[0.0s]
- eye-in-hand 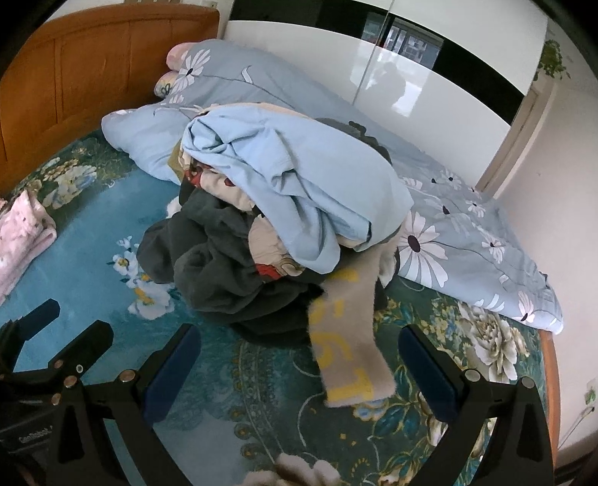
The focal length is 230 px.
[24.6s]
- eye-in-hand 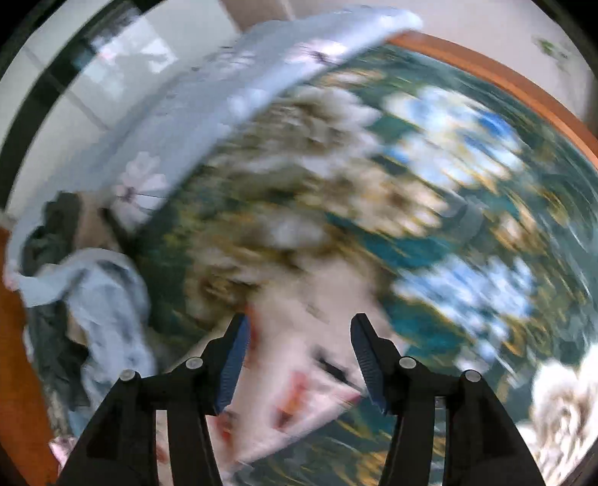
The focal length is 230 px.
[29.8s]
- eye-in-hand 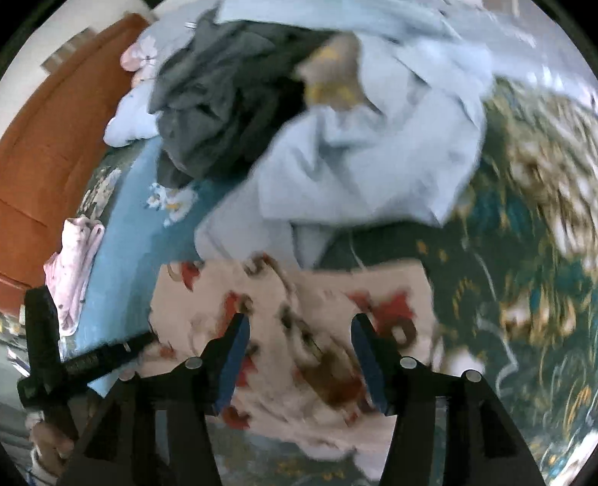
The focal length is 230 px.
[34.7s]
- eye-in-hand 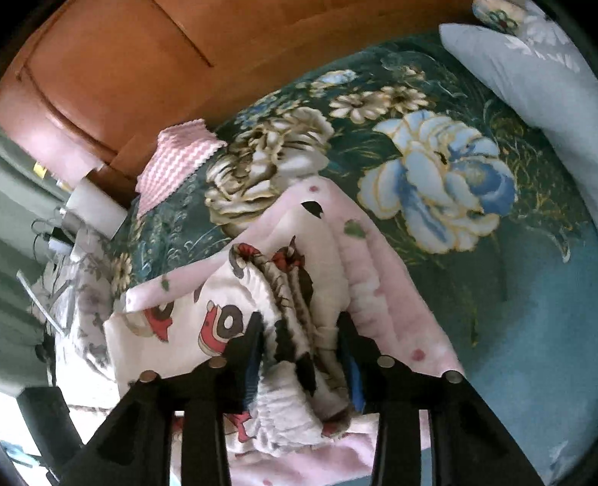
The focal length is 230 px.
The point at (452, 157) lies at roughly 218 mm from the camera.
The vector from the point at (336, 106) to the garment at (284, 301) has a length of 330 mm.
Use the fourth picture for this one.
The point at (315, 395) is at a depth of 84 mm.
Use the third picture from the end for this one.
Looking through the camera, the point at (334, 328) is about 186 mm away.
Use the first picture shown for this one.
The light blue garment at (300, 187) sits 218 mm from the camera.
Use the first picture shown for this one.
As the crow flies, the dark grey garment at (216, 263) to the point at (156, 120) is 483 mm.
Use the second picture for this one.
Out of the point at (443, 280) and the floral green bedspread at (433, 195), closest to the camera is the point at (443, 280).
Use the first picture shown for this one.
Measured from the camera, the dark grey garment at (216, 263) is 231 mm away.
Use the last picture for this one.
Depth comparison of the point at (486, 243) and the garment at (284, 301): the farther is the point at (486, 243).
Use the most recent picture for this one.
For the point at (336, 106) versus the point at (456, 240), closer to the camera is the point at (456, 240).
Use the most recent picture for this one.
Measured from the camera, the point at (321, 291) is 110 mm away.
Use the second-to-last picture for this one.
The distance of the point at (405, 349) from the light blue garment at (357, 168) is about 138 mm.
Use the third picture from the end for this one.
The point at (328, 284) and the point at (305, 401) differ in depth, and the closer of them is the point at (305, 401).
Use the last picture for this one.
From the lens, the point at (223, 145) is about 374 mm away.
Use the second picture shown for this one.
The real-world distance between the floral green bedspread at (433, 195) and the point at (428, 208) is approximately 18 mm.
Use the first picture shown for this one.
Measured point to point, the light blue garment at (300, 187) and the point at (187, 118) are 472 mm apart.
